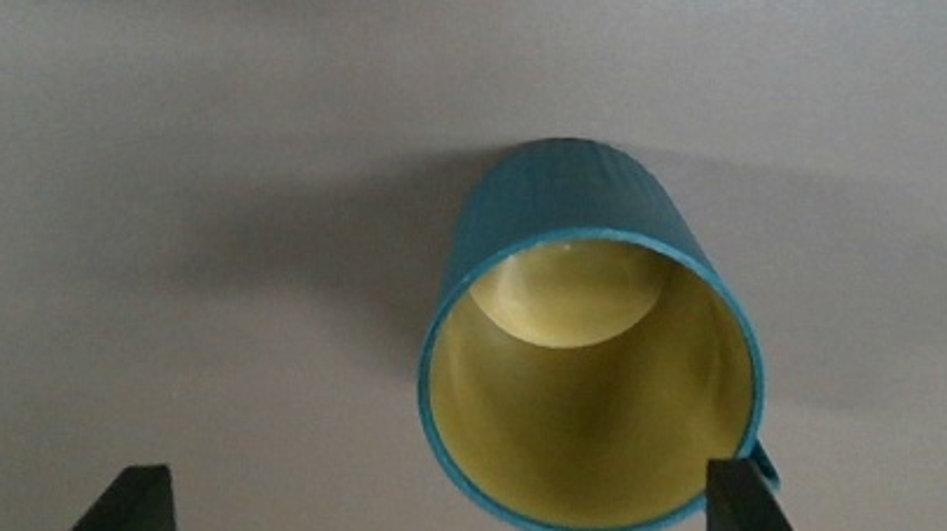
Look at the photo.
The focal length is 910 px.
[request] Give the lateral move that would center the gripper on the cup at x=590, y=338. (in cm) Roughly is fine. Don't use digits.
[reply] right by four centimetres
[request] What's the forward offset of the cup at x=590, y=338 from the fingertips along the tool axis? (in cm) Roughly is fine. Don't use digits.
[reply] fourteen centimetres
